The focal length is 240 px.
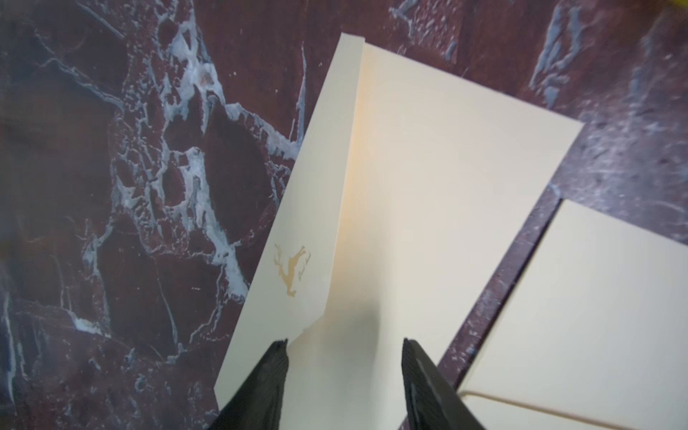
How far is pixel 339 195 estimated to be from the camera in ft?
0.408

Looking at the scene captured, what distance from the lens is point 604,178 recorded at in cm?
9.6

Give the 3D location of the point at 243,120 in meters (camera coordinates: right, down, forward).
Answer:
(-0.058, -0.051, 0.140)

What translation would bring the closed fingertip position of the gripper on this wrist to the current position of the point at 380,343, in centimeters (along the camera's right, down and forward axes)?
(2.0, 1.4, 3.4)

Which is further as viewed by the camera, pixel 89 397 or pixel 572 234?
pixel 89 397

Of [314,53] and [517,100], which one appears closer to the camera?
[517,100]

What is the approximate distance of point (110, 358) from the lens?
0.651 feet

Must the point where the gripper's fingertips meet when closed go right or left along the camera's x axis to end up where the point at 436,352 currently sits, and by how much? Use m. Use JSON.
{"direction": "right", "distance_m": 0.047}

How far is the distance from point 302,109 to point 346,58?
0.032 meters

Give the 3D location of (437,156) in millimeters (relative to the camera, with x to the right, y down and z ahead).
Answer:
(44, -25, 112)

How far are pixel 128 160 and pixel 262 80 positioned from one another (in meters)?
0.118

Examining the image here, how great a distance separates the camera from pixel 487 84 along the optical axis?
0.341 feet

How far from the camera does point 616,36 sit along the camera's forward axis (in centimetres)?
9.1

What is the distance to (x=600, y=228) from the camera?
0.097 m

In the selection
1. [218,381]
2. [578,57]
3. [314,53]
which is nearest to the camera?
[578,57]

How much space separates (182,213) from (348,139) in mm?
121

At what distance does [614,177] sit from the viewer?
0.095 metres

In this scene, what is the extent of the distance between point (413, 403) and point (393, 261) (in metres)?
0.056

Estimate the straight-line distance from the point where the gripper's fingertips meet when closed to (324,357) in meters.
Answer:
0.054

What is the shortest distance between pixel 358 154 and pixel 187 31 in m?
0.128

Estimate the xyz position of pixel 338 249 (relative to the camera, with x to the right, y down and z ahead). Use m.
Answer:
(-0.003, 0.018, 0.131)

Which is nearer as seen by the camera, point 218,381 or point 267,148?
point 267,148

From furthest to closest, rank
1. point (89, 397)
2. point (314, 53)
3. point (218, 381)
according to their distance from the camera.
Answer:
1. point (89, 397)
2. point (218, 381)
3. point (314, 53)

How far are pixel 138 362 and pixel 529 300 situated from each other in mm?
267

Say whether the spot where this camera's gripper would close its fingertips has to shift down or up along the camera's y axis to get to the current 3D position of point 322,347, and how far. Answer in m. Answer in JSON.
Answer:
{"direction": "down", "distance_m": 0.022}

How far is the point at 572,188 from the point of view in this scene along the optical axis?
9.9 centimetres

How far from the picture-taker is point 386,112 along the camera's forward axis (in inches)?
4.59
